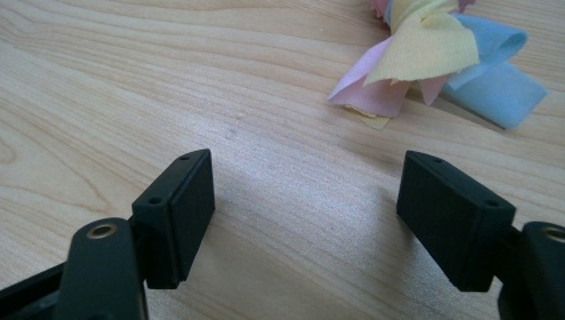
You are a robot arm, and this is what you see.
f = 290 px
The picture puts pixel <540, 14> at a depth of 158 millimeters.
Measured point to point, pixel <159, 60> and pixel <516, 188> are 163 millimeters apart.
The 3D distance between pixel <261, 290> and pixel <256, 186> comes to 36 millimeters.
